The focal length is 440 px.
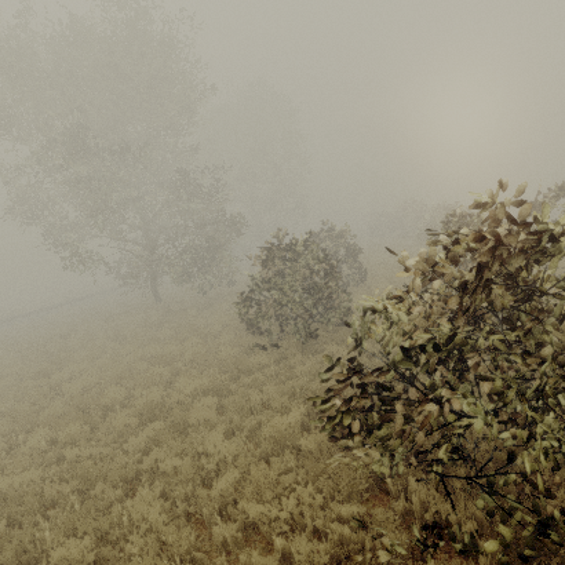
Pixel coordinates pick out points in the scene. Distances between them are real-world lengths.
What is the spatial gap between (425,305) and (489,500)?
7.09 ft

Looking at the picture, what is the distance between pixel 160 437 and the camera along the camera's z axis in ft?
28.0

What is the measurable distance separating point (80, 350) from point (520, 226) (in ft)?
66.7

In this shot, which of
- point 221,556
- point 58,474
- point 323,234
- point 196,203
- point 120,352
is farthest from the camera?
point 196,203

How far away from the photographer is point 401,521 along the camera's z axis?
541cm

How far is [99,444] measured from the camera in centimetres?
941

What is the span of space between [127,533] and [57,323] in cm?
2979

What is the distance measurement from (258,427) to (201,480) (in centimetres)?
194

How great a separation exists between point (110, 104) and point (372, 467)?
2621 centimetres

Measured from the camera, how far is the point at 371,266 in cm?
2642

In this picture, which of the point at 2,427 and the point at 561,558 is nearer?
the point at 561,558

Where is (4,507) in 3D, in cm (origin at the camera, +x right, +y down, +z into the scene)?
(-476, 391, 798)

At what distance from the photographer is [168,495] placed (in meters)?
7.01

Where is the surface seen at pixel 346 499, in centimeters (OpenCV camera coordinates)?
(91, 302, 602)

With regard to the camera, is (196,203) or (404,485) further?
(196,203)

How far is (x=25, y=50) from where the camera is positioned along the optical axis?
82.7ft

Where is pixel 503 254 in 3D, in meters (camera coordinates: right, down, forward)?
(1.94, -0.24, 3.72)

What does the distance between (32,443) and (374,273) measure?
18062 millimetres

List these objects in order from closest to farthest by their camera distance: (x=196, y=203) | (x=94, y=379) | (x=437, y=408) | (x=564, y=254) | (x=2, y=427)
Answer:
(x=564, y=254) < (x=437, y=408) < (x=2, y=427) < (x=94, y=379) < (x=196, y=203)

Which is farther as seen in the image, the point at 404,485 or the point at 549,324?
the point at 404,485

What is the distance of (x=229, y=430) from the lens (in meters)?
8.95
